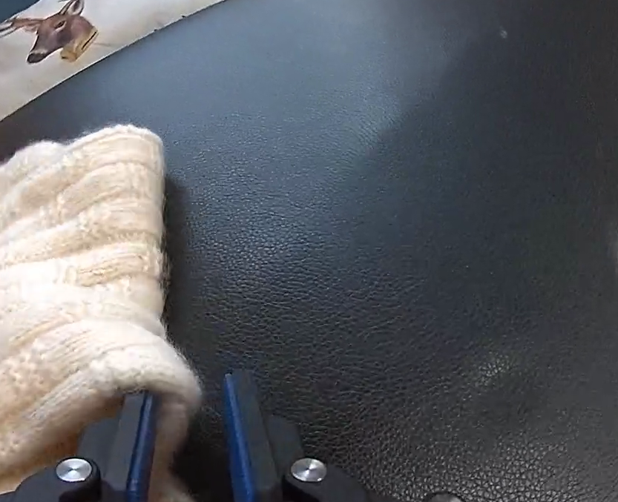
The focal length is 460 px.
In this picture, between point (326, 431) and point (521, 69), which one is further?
point (521, 69)

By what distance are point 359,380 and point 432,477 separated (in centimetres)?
4.0

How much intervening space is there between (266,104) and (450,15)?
0.473 feet

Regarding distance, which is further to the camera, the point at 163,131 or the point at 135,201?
the point at 163,131

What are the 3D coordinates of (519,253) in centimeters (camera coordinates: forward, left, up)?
(16.2, -8.2, 0.0)

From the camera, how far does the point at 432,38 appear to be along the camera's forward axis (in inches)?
9.83

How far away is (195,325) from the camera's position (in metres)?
0.165

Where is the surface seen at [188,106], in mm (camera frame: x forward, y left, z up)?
(247, 66, 84)

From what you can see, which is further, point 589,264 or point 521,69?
point 521,69

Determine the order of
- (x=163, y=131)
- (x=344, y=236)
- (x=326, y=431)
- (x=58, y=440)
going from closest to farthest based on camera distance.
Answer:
(x=58, y=440)
(x=326, y=431)
(x=344, y=236)
(x=163, y=131)

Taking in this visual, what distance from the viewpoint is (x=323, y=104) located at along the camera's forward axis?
22.7 centimetres

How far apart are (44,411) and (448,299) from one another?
135mm

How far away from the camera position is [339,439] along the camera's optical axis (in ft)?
0.438

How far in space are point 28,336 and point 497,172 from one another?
0.621 ft

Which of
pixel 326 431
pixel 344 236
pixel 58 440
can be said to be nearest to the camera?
pixel 58 440

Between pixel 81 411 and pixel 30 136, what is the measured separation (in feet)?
0.795

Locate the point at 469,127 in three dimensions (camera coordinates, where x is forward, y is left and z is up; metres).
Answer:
(0.203, -0.078, 0.057)

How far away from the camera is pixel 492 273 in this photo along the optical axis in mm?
159

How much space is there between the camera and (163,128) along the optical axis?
23.8 cm

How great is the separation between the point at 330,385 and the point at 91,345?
0.077m

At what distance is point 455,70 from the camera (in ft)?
0.751

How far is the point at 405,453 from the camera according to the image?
0.127 meters

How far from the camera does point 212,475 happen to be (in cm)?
13.0
